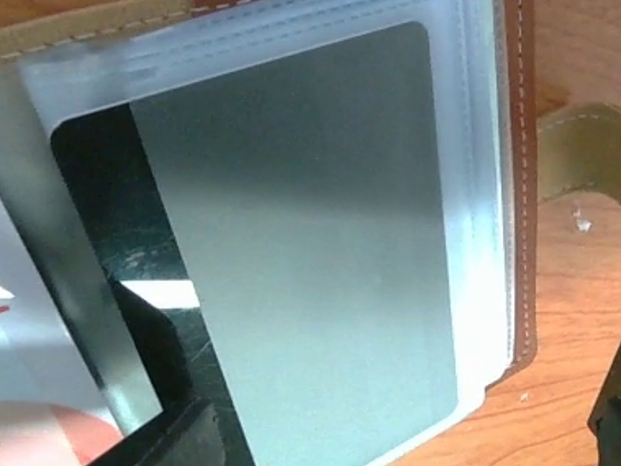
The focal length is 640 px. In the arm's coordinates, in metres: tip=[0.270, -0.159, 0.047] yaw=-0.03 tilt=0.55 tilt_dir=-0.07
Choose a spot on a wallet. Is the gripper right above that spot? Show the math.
Wallet: pixel (269, 179)
Spot straight below the gripper: (341, 355)
Offset right in the picture ≈ -0.009 m
Offset up in the picture ≈ 0.036 m
Picture right, in the arm's axes = (cos(yaw), sin(yaw)) = (cos(-0.03), sin(-0.03)) = (1.000, -0.030)
Picture up, in the arm's axes = (-sin(yaw), cos(yaw)) = (0.030, 1.000)
Move = offset right × picture right + offset up × picture up = -0.009 × (1.000, -0.030) + 0.036 × (0.030, 1.000) = (-0.008, 0.036) m
New position = tip + move = (0.270, -0.159) + (-0.008, 0.036) = (0.262, -0.123) m
Length of the move = √((-0.008)² + 0.036²) = 0.037 m
Lined up (within 0.02 m)? 0.037 ≥ 0.02, so no
